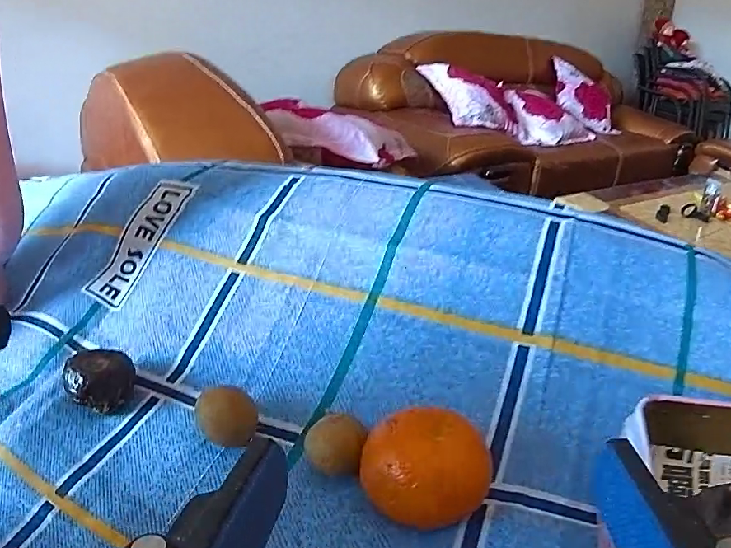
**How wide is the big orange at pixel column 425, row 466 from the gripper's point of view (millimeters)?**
about 47 mm

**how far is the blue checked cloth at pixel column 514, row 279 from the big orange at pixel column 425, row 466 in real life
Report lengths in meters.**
about 0.118 m

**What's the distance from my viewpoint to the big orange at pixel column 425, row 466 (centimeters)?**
about 16.3 cm

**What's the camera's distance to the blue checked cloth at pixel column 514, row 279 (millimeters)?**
about 250 mm

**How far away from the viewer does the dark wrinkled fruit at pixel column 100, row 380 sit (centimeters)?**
about 18.9 cm

